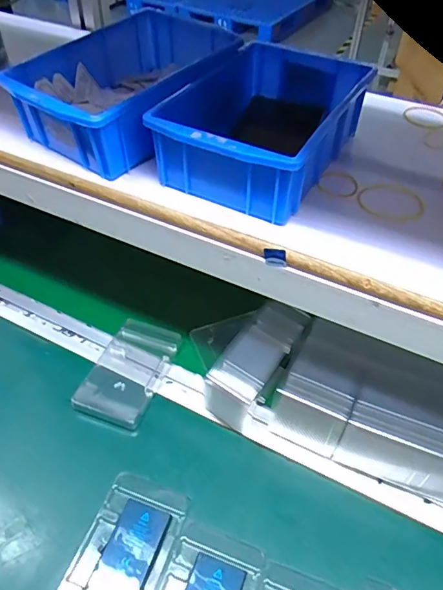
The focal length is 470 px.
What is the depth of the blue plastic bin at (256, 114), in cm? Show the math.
Opposite edges: (145, 114), (322, 175)
Actual size: about 16.9 cm
Size in the image = sqrt((322 - 145)^2 + (175 - 114)^2) = 187 px
Depth = focal length * actual size / size in the image = 470 * 16.9 / 187 = 42.5 cm
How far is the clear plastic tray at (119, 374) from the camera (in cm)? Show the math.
Opposite edges: (150, 324), (99, 420)
Actual size: about 12.5 cm
Size in the image = sqrt((150 - 99)^2 + (420 - 324)^2) = 109 px
Depth = focal length * actual size / size in the image = 470 * 12.5 / 109 = 53.9 cm
